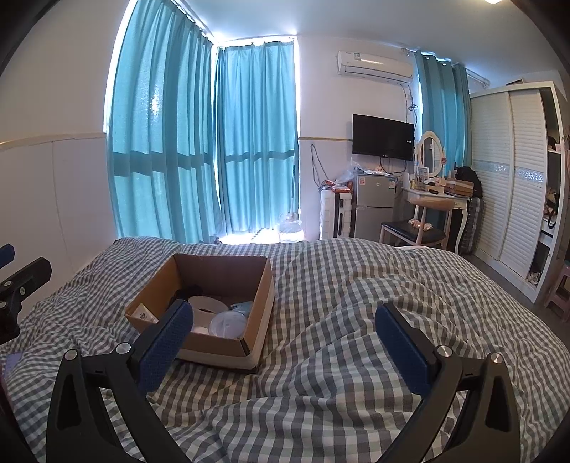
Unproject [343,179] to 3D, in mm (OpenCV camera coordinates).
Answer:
(587, -596, 2097)

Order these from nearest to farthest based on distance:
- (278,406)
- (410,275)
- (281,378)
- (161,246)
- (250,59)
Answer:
(278,406), (281,378), (410,275), (161,246), (250,59)

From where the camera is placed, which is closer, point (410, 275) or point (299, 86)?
point (410, 275)

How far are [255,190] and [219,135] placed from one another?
2.548 feet

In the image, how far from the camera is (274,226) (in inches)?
102.43

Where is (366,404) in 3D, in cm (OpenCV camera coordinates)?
(7.4, 15.0, 14.8)

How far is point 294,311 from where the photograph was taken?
0.40 metres

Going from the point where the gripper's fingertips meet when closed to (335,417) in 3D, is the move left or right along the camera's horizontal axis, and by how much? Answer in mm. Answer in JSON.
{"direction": "right", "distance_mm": 45}

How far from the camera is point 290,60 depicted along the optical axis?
1.89 meters

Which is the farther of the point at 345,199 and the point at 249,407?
the point at 345,199

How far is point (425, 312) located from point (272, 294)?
27.8 cm

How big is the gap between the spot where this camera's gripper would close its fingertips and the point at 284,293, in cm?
32.3

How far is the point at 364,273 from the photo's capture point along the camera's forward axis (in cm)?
40.9

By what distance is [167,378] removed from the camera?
10.77 inches

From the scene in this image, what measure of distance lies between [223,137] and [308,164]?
1.01m

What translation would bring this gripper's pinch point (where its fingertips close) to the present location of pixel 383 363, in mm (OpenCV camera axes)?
(105, 98, 63)

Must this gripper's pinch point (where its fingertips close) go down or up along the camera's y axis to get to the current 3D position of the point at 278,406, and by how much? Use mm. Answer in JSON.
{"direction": "down", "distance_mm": 142}

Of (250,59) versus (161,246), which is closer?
(161,246)

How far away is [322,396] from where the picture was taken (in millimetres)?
182

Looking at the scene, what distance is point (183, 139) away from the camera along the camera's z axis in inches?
60.47

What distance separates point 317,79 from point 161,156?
178.6cm

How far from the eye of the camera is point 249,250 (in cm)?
65.1

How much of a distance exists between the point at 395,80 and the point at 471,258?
7.281ft

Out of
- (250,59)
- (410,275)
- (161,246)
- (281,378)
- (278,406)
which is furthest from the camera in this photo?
(250,59)

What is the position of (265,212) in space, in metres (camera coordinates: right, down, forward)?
(-0.235, -0.311, 2.550)

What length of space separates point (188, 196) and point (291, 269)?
1.55 m

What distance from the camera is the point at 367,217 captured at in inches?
77.61
